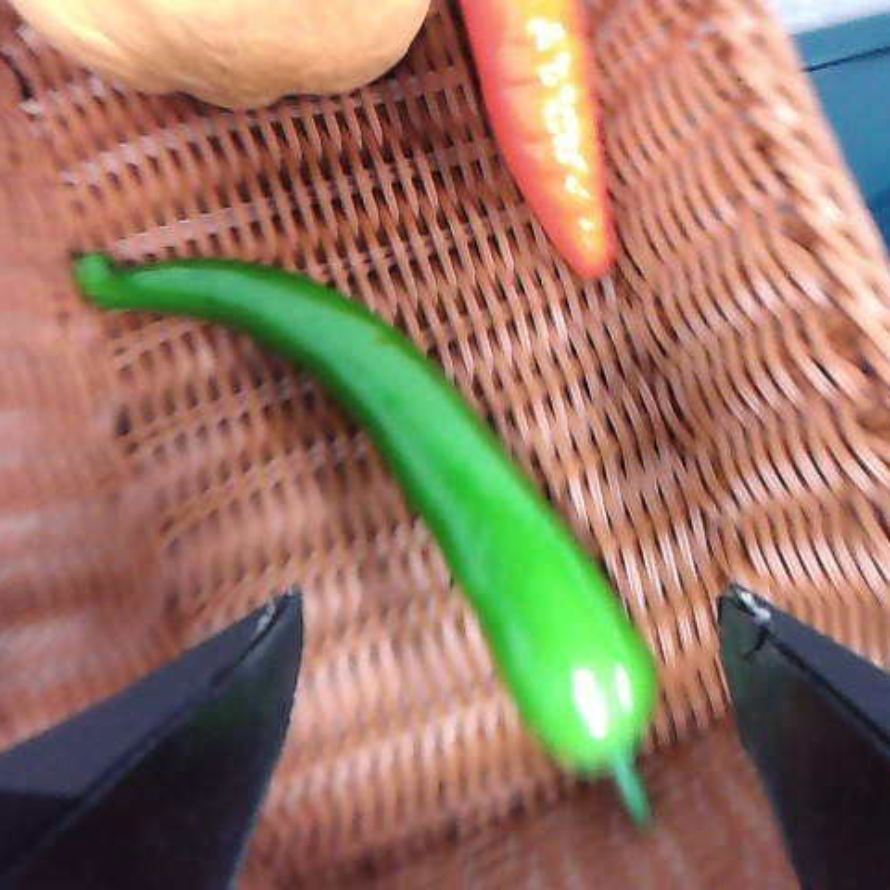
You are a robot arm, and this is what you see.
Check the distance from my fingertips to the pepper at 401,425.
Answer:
About 67 millimeters
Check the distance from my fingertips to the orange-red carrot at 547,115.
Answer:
About 123 millimeters
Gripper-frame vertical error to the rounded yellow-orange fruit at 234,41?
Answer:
Up 90 millimeters
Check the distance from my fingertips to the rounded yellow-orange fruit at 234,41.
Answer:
About 138 millimeters
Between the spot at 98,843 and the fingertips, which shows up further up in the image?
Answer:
The fingertips
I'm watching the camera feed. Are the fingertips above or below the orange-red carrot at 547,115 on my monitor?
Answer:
Below
